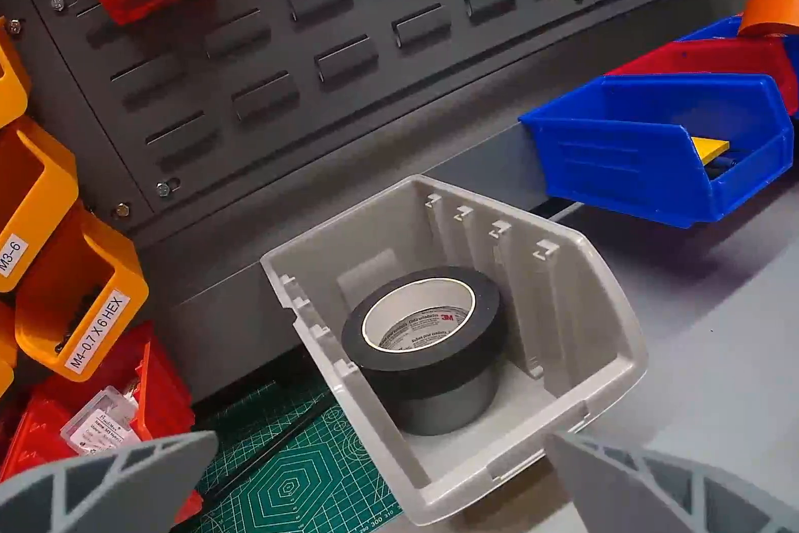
Measure the width of the blue bin @ x=614, y=147 from the image. Give it in cm. 19.8 cm
I want to know how far the blue bin @ x=614, y=147 is from the camera. Give it in cm. 34.9 cm
